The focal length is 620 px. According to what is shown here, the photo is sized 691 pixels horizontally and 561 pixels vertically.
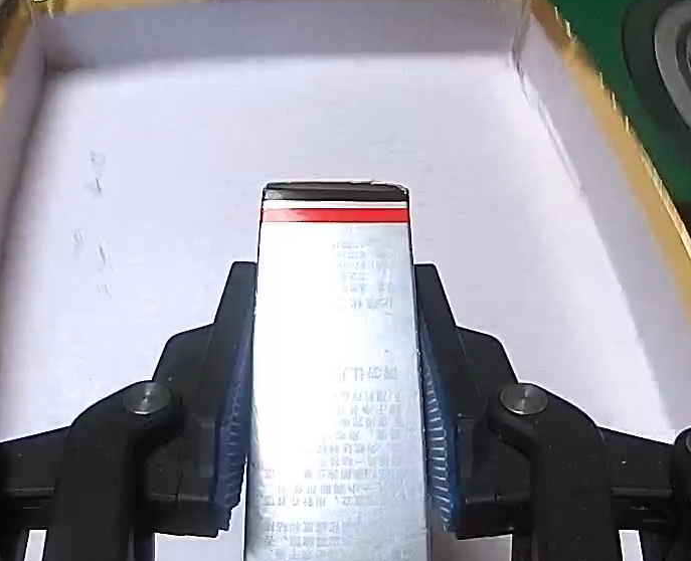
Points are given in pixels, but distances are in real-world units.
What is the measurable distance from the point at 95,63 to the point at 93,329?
0.123m

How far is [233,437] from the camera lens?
0.277ft

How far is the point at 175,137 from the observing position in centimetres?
23.2

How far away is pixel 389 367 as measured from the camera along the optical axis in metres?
0.096

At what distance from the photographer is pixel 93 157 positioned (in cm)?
22.2

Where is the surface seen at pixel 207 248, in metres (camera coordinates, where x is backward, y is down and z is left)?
(-0.210, -0.010, 0.047)

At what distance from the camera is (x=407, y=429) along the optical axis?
9.3 centimetres

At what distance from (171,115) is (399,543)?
0.659 ft

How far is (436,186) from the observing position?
0.776 feet

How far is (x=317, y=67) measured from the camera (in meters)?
0.264

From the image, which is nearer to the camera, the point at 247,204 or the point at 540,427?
the point at 540,427

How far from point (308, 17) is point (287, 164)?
0.070 metres

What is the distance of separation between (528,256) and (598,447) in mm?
157

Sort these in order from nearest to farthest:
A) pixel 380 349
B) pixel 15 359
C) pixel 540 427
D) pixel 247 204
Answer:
pixel 540 427 < pixel 380 349 < pixel 15 359 < pixel 247 204

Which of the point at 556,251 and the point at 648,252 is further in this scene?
the point at 556,251

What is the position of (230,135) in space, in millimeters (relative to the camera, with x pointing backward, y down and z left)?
(-236, -56, 45)

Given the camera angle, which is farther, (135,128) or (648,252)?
(135,128)

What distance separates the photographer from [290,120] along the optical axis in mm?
245

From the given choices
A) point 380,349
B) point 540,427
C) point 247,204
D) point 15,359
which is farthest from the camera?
point 247,204

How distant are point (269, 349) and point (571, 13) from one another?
0.297 metres

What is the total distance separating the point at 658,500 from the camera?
70 millimetres

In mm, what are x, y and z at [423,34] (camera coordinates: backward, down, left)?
(-265, -110, -36)
